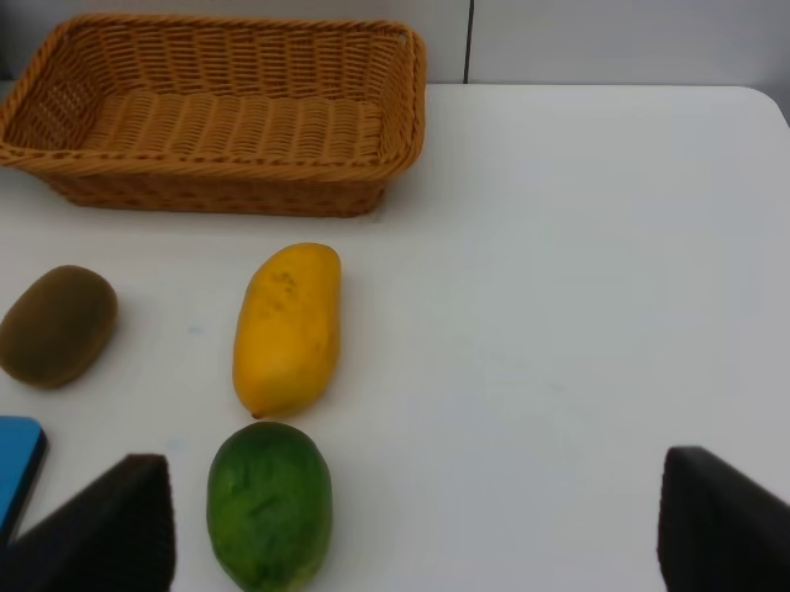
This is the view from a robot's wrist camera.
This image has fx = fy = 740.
**wrist camera vertical offset from the tool axis to the green fruit at (270,503)**
5.2in down.

**The green fruit at (270,503) is on the left or the right of the end effector?**
Left.

**Would the green fruit at (270,503) remain out ahead of the end effector after it moves 5in forward?**
Yes.

